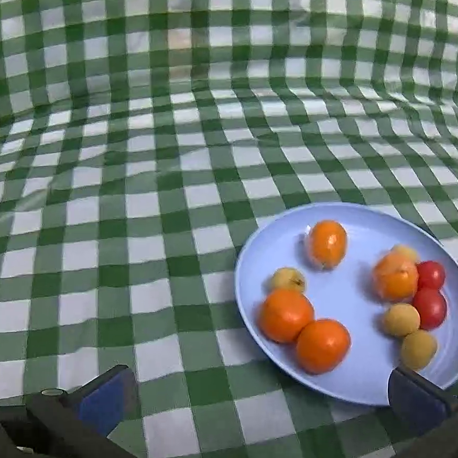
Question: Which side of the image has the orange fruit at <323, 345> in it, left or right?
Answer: right

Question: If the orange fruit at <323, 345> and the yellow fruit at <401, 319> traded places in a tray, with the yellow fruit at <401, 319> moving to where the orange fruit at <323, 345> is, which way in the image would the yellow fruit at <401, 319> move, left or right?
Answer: left

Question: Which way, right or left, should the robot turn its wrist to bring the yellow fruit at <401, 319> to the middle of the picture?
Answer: right

